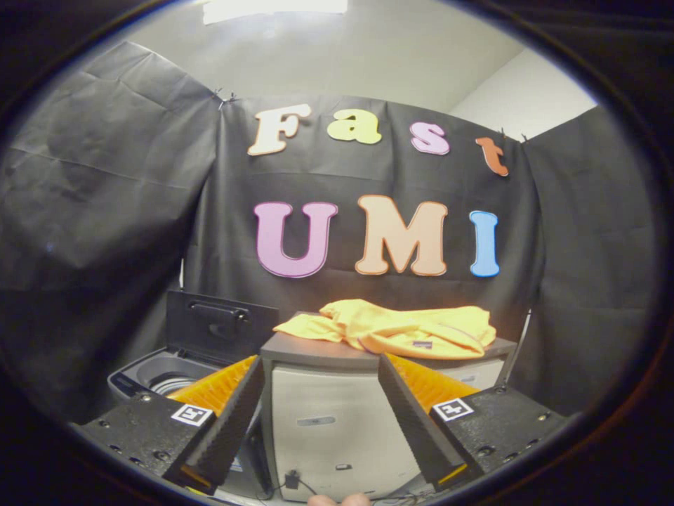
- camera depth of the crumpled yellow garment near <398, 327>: 10.2 inches
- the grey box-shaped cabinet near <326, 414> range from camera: 8.7 inches
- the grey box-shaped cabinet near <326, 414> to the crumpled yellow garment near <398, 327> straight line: 6.3 inches
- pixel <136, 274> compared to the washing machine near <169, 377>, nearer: the washing machine near <169, 377>
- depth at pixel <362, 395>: 8.8 inches
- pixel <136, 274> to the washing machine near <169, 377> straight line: 14.4 inches
